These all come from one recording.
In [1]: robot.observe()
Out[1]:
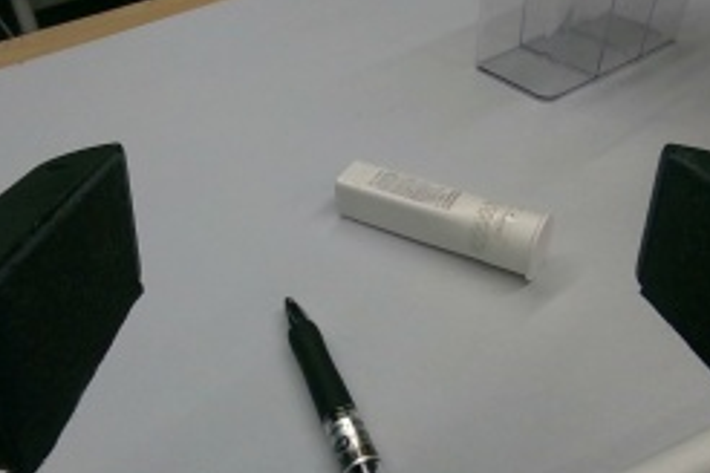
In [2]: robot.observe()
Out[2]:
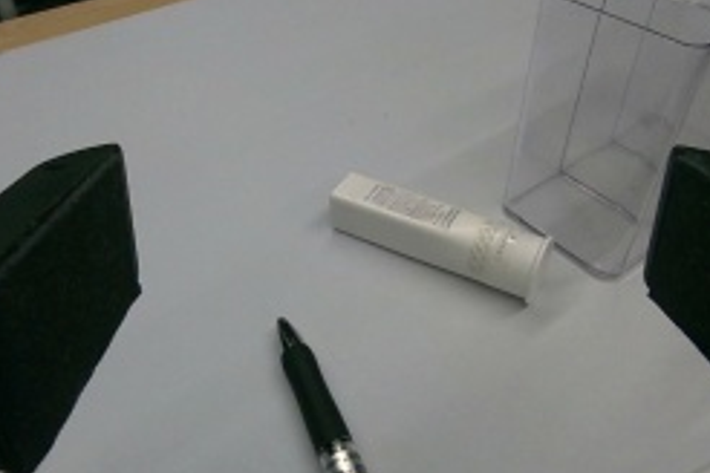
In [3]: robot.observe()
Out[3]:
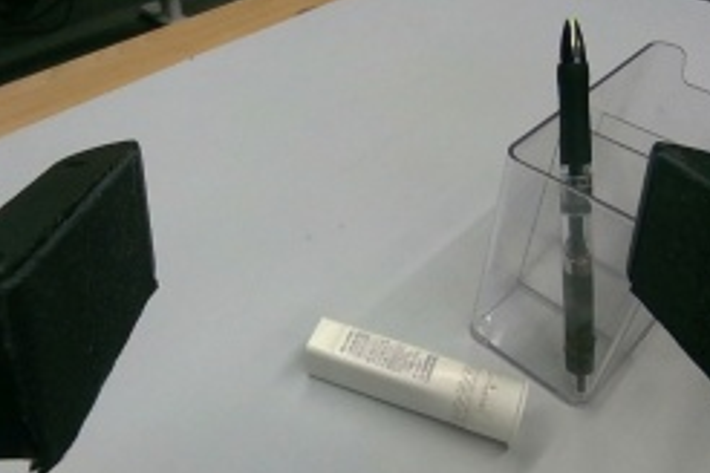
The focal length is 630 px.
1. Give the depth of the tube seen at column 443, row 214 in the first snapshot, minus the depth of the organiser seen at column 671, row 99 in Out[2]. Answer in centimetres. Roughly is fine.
5 cm
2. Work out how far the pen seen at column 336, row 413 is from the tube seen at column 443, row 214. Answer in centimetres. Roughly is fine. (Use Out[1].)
roughly 9 cm
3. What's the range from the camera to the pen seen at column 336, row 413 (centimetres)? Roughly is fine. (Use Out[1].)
roughly 19 cm
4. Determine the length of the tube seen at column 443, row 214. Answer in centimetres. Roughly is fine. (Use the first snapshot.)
roughly 9 cm
